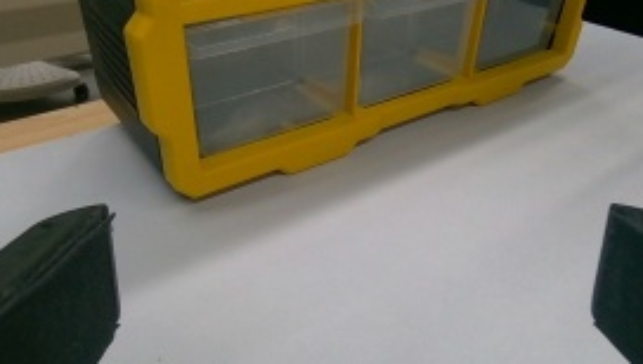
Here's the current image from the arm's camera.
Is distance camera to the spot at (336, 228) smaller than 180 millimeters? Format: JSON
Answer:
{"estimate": false}
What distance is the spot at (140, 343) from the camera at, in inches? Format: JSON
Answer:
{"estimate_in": 8.8}
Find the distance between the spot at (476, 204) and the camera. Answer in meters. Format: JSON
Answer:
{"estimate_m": 0.320}
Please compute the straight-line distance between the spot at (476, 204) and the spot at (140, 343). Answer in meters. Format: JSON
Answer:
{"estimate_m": 0.209}
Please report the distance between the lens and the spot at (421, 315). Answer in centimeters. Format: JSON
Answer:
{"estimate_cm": 24.3}
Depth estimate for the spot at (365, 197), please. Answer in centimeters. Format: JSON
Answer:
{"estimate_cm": 32.3}
